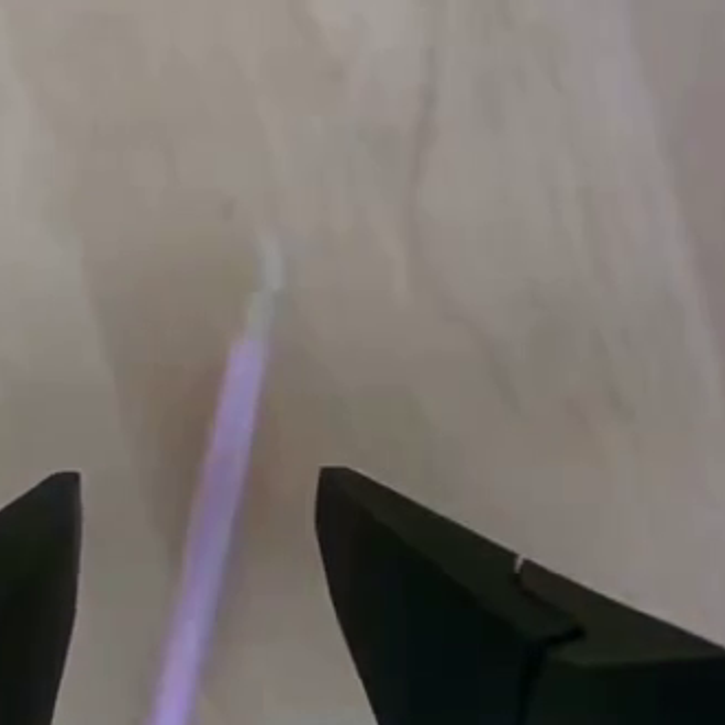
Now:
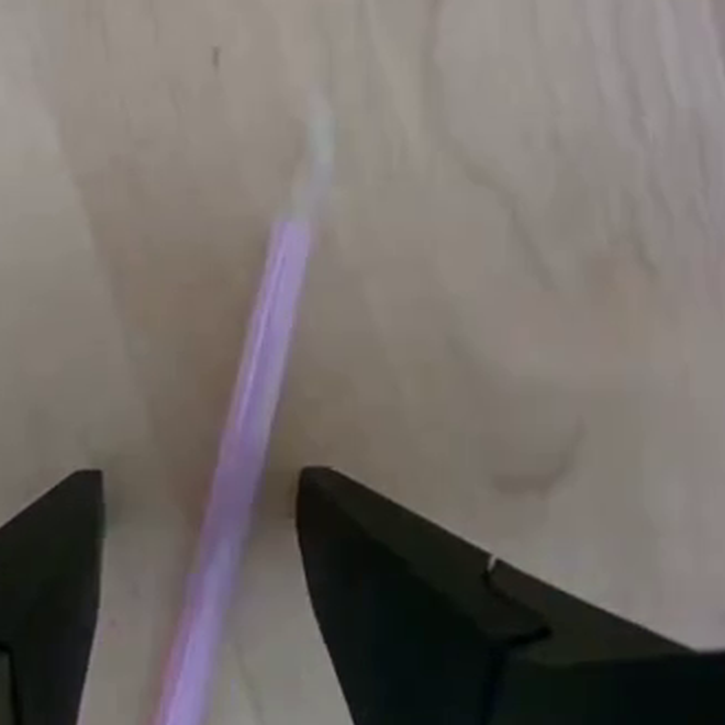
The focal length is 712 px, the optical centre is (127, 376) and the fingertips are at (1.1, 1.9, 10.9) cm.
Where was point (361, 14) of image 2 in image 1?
[352, 177]
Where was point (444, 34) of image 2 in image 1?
[422, 201]
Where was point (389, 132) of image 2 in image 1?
[376, 276]
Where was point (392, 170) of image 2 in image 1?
[377, 307]
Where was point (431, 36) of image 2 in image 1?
[411, 202]
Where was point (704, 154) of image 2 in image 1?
[672, 312]
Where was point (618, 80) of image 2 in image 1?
[589, 253]
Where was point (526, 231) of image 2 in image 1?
[500, 363]
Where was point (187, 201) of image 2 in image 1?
[192, 323]
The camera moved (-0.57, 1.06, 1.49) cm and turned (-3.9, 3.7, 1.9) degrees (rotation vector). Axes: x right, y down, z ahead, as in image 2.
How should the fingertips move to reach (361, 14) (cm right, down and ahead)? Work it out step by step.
In image 1: (352, 177)
Lens distortion: small
With the camera's turn undone = (352, 177) rotated by (3.9, -3.7, -1.9) degrees = (299, 121)
Disparity in y = 121 − 14 = 107 px
Pixels from centre = 121 − 376 = -255 px
Depth = (focal length × move down − pixels from centre × move ahead) ÷ disparity = (712 × 1.06 − (-255) × 1.49) ÷ 107 = (754.72 − (-379.95)) ÷ 107 = 1134.67 ÷ 107 = 10.6 cm
Right of the camera = (x − centre x) × depth ÷ focal length = (361 − 127) × 10.6 ÷ 712 = 3.5 cm
Down from the camera = (y − centre y) × depth ÷ focal length = (14 − 376) × 10.6 ÷ 712 = -5.4 cm
From the fingertips = (right, down, depth) − fingertips = (3.5, -5.4, 10.6) − (1.1, 1.9, 10.9) = (2.4, -7.3, -0.3) cm
Would closing now pinch that exact spot? no
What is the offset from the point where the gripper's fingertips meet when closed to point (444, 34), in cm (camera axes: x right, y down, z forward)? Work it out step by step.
In image 1: (422, 201)
Lens distortion: small
With the camera's turn undone = (422, 201) rotated by (3.9, -3.7, -1.9) degrees = (368, 145)
Disparity in y = 145 − 34 = 111 px
Pixels from centre = 145 − 376 = -231 px
Depth = (focal length × move down − pixels from centre × move ahead) ÷ disparity = (712 × 1.06 − (-231) × 1.49) ÷ 111 = (754.72 − (-344.19)) ÷ 111 = 1098.91 ÷ 111 = 9.9 cm
Right of the camera = (x − centre x) × depth ÷ focal length = (444 − 127) × 9.9 ÷ 712 = 4.4 cm
Down from the camera = (y − centre y) × depth ÷ focal length = (34 − 376) × 9.9 ÷ 712 = -4.8 cm
From the fingertips = (right, down, depth) − fingertips = (4.4, -4.8, 9.9) − (1.1, 1.9, 10.9) = (3.3, -6.7, -1.0) cm
Would closing now pinch that exact spot? no
